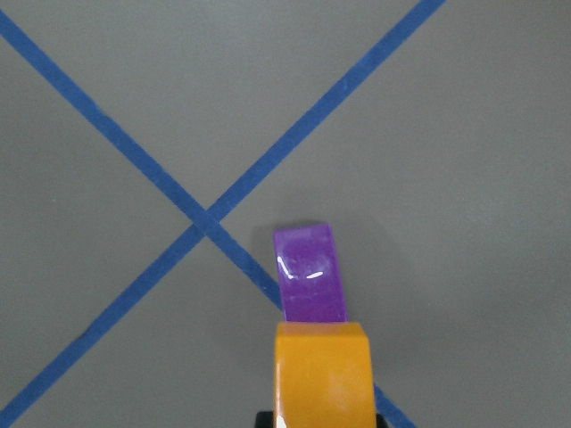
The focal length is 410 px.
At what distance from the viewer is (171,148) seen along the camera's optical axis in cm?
22.9

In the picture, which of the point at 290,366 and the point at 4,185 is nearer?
the point at 290,366

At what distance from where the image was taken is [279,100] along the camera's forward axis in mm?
228

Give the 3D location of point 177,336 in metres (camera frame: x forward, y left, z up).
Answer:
(0.235, 0.062, -0.071)

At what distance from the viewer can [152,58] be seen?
0.741 feet

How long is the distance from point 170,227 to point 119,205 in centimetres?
3.1

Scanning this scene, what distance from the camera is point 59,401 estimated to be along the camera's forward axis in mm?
236

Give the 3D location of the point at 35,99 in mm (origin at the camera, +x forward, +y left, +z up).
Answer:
(226, 138, 62)

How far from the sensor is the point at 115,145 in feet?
0.749

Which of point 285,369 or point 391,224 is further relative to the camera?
point 391,224

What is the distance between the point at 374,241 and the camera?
233mm

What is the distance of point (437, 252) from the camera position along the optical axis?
0.234m

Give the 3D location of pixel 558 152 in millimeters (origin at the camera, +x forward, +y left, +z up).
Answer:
(231, -153, 34)

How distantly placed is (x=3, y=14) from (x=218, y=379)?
235mm

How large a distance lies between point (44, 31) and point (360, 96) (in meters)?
0.177

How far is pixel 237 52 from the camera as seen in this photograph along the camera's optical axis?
0.226 metres

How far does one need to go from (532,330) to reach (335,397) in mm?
166

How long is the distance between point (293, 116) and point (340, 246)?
0.077m

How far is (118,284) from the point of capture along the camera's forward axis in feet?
0.763

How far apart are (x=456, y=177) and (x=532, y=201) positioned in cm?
4.6
